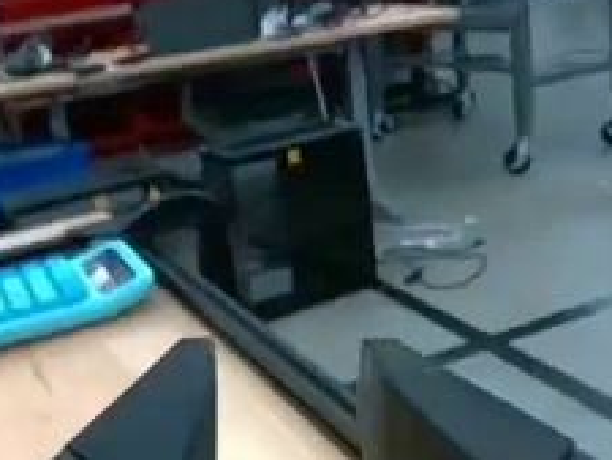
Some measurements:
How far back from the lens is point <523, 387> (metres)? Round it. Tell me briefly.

The distance from the camera to point <523, 387> is 2.21m.

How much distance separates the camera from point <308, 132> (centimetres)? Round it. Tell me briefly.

The camera sees point <308, 132> at a depth of 270cm.

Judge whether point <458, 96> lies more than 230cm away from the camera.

Yep

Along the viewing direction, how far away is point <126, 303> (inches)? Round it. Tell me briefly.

The distance from the camera to point <126, 303> is 25in.

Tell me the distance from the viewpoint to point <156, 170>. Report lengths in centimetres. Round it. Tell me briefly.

In camera coordinates, point <156, 170> has a depth of 258cm.

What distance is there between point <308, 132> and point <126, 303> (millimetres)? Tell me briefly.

The segment joining point <308, 132> and point <126, 303> has a length of 2101mm.

